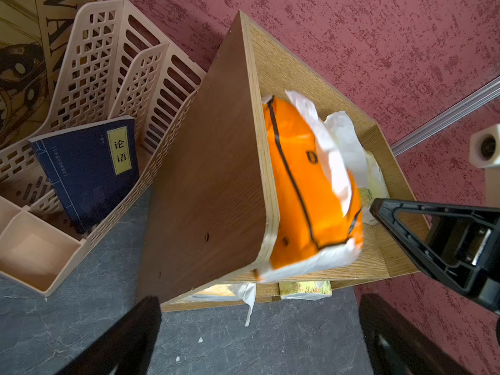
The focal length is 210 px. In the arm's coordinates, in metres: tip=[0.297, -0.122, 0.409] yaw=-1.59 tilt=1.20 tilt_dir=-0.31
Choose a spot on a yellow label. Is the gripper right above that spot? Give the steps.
Yellow label: at (117, 134)
Spot straight below the gripper: (119, 339)
Gap right in the image ≈ -0.115 m
Gap up in the image ≈ 0.256 m
Image right, in the arm's axes = (cos(yaw), sin(yaw)) = (cos(-1.59), sin(-1.59)) = (-0.019, -1.000)
Image up, in the arm's axes = (-sin(yaw), cos(yaw)) = (1.000, -0.019)
Move = gap right × image right + gap up × image up = -0.115 × (-0.019, -1.000) + 0.256 × (1.000, -0.019) = (0.258, 0.110) m
Goal = tip + move = (0.297, -0.122) + (0.258, 0.110) = (0.555, -0.012) m
Distance to move = √(0.258² + 0.110²) = 0.280 m
Lined up (within 0.02 m)? 0.280 ≥ 0.02, so no
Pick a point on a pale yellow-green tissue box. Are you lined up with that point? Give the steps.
Pale yellow-green tissue box: at (311, 291)
Spot straight below the gripper: (119, 339)
Gap right in the image ≈ 0.235 m
Gap up in the image ≈ 0.062 m
Image right, in the arm's axes = (cos(yaw), sin(yaw)) = (cos(-1.59), sin(-1.59)) = (-0.019, -1.000)
Image up, in the arm's axes = (-sin(yaw), cos(yaw)) = (1.000, -0.019)
Move = gap right × image right + gap up × image up = 0.235 × (-0.019, -1.000) + 0.062 × (1.000, -0.019) = (0.058, -0.236) m
Goal = tip + move = (0.297, -0.122) + (0.058, -0.236) = (0.355, -0.358) m
Distance to move = √(0.058² + (-0.236)²) = 0.243 m
Lined up (within 0.02 m)? 0.243 ≥ 0.02, so no
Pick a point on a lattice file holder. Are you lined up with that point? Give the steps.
Lattice file holder: at (128, 72)
Spot straight below the gripper: (119, 339)
Gap right in the image ≈ -0.125 m (as if seen from straight overhead; perspective puts the point's pixel right of the landing spot)
Gap up in the image ≈ 0.285 m
Image right, in the arm's axes = (cos(yaw), sin(yaw)) = (cos(-1.59), sin(-1.59)) = (-0.019, -1.000)
Image up, in the arm's axes = (-sin(yaw), cos(yaw)) = (1.000, -0.019)
Move = gap right × image right + gap up × image up = -0.125 × (-0.019, -1.000) + 0.285 × (1.000, -0.019) = (0.287, 0.120) m
Goal = tip + move = (0.297, -0.122) + (0.287, 0.120) = (0.584, -0.002) m
Distance to move = √(0.287² + 0.120²) = 0.311 m
Lined up (within 0.02 m)? 0.311 ≥ 0.02, so no
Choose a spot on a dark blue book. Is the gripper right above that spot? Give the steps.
Dark blue book: at (86, 155)
Spot straight below the gripper: (119, 339)
Gap right in the image ≈ -0.140 m
Gap up in the image ≈ 0.214 m
Image right, in the arm's axes = (cos(yaw), sin(yaw)) = (cos(-1.59), sin(-1.59)) = (-0.019, -1.000)
Image up, in the arm's axes = (-sin(yaw), cos(yaw)) = (1.000, -0.019)
Move = gap right × image right + gap up × image up = -0.140 × (-0.019, -1.000) + 0.214 × (1.000, -0.019) = (0.217, 0.136) m
Goal = tip + move = (0.297, -0.122) + (0.217, 0.136) = (0.514, 0.014) m
Distance to move = √(0.217² + 0.136²) = 0.256 m
Lined up (within 0.02 m)? 0.256 ≥ 0.02, so no
